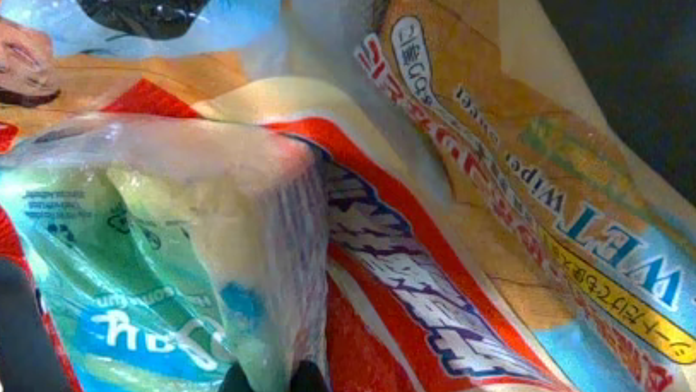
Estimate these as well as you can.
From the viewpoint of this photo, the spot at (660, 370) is 4.2 inches away.
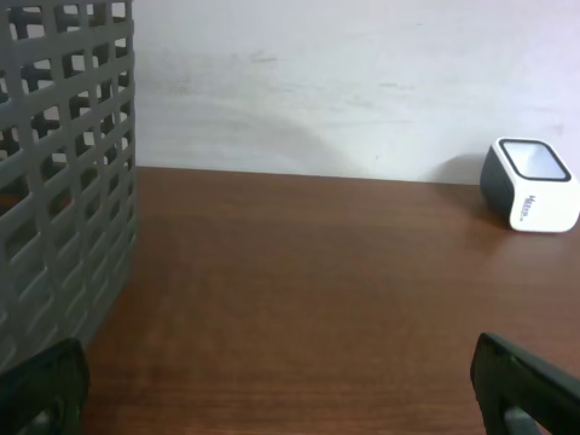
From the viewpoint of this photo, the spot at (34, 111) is 7.0 inches away.
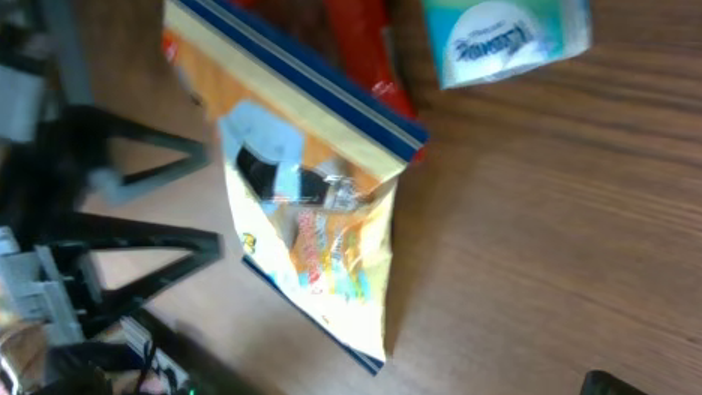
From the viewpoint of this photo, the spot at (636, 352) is 8.2 inches away.
